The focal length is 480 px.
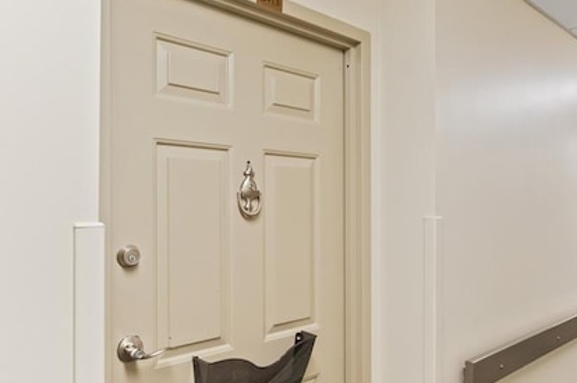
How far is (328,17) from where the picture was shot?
189 cm

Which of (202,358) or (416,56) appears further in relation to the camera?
(416,56)

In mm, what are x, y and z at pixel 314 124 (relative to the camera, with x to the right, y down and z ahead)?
(106, -262, 1912)

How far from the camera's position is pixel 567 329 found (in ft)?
8.28

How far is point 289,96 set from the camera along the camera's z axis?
184 cm

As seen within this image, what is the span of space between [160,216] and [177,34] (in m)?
0.58

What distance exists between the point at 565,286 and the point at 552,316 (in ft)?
0.83

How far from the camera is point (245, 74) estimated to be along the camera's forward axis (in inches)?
67.5

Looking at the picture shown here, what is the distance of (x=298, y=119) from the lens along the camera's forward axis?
73.5 inches

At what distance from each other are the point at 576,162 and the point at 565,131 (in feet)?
0.82

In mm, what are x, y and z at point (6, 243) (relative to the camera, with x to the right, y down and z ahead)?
(-650, 123, 1153)

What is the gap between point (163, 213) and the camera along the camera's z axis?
59.4 inches

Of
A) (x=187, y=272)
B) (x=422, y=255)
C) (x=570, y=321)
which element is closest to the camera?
(x=187, y=272)

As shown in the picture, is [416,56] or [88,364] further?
[416,56]

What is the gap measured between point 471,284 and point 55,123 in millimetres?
1694

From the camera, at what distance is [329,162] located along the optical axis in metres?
1.96

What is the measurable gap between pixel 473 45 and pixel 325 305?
1302 millimetres

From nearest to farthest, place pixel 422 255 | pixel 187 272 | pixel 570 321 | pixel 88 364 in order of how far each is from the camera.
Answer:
pixel 88 364 → pixel 187 272 → pixel 422 255 → pixel 570 321

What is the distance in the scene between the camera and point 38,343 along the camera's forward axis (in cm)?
118

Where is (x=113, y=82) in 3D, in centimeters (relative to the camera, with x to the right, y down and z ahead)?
(-50, -31, 143)

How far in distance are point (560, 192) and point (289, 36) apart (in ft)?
6.20

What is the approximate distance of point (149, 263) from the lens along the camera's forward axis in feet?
4.84

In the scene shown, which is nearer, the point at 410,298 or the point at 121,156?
the point at 121,156
